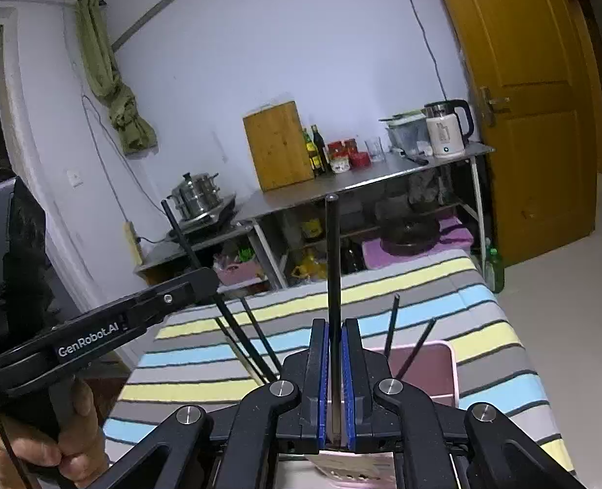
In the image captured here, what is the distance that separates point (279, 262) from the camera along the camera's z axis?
1.517 metres

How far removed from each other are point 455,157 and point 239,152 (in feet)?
3.788

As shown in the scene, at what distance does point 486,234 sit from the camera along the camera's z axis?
1.388 metres

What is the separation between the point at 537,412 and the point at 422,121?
1329 millimetres

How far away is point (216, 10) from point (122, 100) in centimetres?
75.4

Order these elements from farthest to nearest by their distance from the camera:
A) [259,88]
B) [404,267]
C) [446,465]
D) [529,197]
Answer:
[259,88] → [529,197] → [404,267] → [446,465]

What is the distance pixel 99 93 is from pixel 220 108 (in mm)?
774

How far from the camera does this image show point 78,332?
93 mm

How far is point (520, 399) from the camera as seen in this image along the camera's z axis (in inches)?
9.69

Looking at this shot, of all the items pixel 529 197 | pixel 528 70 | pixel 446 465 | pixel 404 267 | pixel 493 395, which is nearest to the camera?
pixel 446 465

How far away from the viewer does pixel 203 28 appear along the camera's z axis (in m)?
1.346

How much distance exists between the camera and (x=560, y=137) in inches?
41.61

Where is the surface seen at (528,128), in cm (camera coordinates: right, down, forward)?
(108.4, -58.3, 107.1)

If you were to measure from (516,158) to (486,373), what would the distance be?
1.309 meters

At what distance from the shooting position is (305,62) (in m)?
1.410

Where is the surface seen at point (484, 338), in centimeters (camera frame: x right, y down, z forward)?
(25.9, 13.5, 35.4)

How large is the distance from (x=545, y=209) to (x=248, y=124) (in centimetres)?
172.7

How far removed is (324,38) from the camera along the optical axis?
1339 millimetres

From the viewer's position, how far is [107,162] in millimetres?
1389

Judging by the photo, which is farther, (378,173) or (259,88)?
(259,88)

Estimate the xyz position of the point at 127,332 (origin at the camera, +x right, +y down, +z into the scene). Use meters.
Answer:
(-0.076, 0.037, 0.111)

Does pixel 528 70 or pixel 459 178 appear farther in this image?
pixel 459 178

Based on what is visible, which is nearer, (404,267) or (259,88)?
(404,267)
